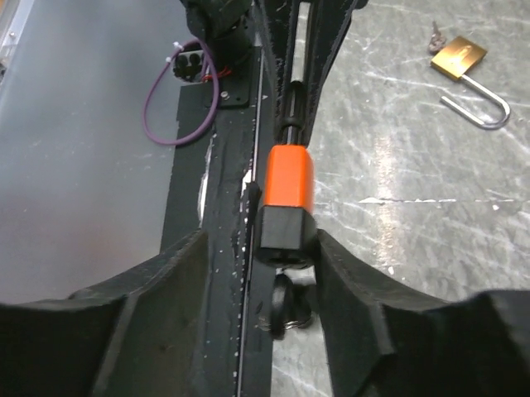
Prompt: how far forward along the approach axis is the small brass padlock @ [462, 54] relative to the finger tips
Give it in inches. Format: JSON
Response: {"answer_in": 13.7}

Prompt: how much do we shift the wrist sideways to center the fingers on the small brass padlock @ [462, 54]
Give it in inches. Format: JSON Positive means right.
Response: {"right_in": 10.3}

